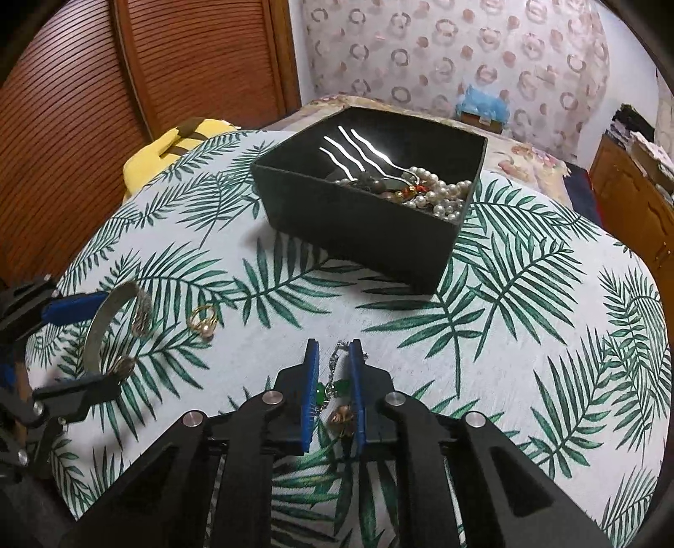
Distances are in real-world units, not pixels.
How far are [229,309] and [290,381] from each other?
8.1cm

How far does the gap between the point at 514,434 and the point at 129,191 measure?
0.703 meters

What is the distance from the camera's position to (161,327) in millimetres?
148

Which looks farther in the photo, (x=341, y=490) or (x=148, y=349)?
(x=148, y=349)

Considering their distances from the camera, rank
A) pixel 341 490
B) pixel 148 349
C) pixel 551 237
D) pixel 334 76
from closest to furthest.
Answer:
pixel 341 490 < pixel 148 349 < pixel 551 237 < pixel 334 76

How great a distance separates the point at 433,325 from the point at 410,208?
6.6cm

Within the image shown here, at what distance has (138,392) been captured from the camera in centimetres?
12.0

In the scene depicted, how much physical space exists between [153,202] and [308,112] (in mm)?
1055

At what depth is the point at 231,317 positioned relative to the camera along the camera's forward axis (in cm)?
14.9

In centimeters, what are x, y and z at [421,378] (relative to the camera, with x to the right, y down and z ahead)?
(4.3, 4.7, 11.9)

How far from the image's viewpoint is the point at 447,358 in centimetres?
12.3

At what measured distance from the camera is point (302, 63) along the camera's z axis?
5.074 feet

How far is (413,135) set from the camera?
18.6 cm

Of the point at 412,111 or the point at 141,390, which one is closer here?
the point at 141,390

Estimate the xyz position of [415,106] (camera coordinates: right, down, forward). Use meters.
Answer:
(0.602, -1.355, 1.577)

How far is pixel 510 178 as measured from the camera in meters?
0.711

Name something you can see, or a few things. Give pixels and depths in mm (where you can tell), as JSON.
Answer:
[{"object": "green-stone chain", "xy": [335, 386]}, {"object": "black box", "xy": [367, 227], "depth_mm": 132}]

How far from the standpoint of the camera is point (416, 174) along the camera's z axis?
0.179 meters
